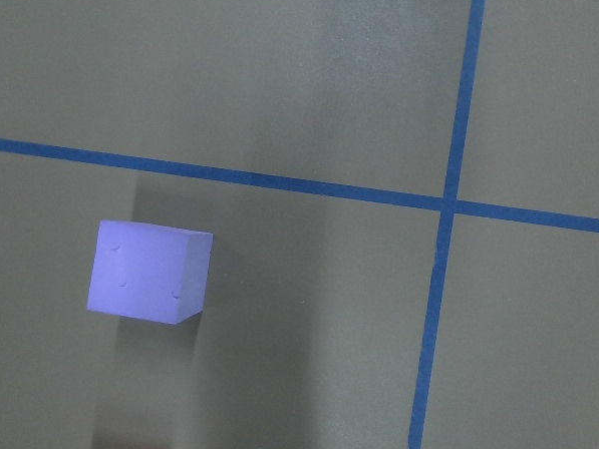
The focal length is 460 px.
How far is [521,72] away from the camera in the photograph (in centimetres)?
34.5

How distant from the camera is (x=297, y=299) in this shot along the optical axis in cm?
35.7

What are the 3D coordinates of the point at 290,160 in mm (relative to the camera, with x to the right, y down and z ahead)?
(-7, -49, 359)

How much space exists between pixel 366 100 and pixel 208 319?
8.24 inches

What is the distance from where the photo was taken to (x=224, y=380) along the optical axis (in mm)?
360

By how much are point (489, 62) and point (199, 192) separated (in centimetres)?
24.3

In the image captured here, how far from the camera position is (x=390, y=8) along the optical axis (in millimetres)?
354

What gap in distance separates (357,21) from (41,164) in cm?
27.7

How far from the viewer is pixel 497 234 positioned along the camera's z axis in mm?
345

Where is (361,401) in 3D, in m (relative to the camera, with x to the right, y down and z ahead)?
(0.047, 0.135, 0.352)

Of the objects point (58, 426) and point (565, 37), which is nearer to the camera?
point (565, 37)

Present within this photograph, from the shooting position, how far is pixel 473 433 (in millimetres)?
345

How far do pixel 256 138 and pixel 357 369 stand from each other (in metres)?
0.194

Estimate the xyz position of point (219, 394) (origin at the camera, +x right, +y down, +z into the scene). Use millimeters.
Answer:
(-62, 132, 360)

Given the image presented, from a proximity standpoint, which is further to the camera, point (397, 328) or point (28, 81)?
point (28, 81)

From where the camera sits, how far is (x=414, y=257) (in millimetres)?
350

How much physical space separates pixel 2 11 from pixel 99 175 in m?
0.161

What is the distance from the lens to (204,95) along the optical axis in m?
0.366

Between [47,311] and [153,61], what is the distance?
8.56 inches

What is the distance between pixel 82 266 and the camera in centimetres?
37.1

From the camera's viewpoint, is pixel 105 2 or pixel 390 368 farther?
pixel 105 2
